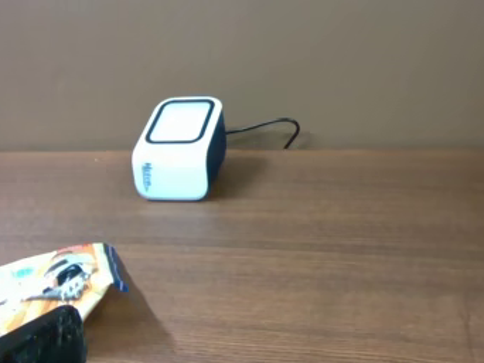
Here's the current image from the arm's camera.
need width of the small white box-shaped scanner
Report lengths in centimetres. 10.3 centimeters
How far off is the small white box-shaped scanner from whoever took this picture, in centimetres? 51.4 centimeters
